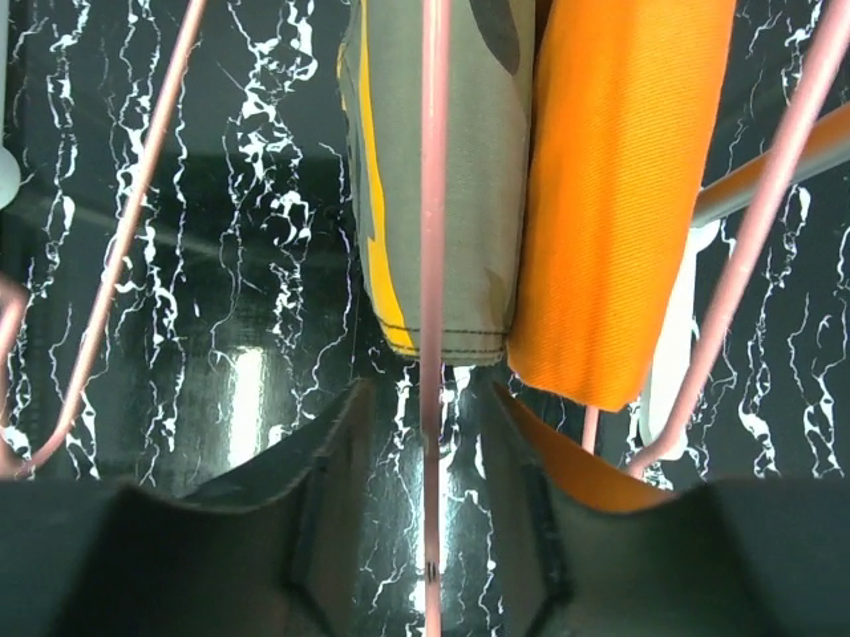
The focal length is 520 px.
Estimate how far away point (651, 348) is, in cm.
17.5
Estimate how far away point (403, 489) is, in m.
0.422
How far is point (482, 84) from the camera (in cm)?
17.4
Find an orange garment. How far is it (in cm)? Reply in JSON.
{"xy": [630, 69], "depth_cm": 16.8}
